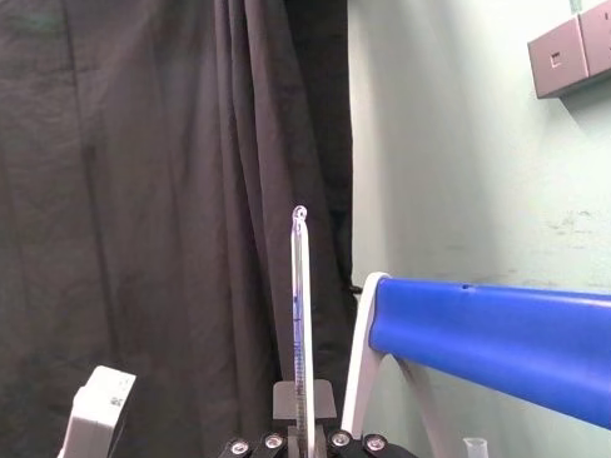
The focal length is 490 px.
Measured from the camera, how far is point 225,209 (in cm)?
103.5

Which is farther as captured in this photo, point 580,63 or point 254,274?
point 254,274

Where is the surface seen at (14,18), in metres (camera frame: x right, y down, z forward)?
(-0.692, -0.502, 1.110)

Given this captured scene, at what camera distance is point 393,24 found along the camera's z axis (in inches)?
44.06

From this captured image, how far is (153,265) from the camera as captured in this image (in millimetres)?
1149

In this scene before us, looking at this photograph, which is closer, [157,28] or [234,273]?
[234,273]

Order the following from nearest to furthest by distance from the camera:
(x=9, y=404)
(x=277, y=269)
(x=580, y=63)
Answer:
1. (x=580, y=63)
2. (x=277, y=269)
3. (x=9, y=404)

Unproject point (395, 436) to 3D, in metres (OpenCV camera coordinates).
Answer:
(0.218, 0.510, 1.236)

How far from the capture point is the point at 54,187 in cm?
111.8

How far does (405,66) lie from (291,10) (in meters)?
0.328

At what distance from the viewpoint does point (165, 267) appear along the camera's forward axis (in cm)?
115.2

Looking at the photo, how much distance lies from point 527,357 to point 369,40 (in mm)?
1063

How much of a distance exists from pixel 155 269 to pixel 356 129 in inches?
24.58

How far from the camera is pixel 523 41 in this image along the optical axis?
31.05 inches

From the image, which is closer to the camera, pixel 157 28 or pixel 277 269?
pixel 277 269

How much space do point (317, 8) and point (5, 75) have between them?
0.769 m

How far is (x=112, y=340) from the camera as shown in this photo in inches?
44.67

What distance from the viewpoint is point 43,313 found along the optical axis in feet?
3.651

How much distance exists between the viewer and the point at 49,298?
1.115 meters

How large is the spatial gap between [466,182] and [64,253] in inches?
35.38

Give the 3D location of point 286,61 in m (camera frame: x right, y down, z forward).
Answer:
(-0.038, -0.323, 0.945)

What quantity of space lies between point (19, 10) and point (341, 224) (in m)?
0.921

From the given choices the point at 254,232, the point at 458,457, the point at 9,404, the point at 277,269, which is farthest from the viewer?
the point at 9,404
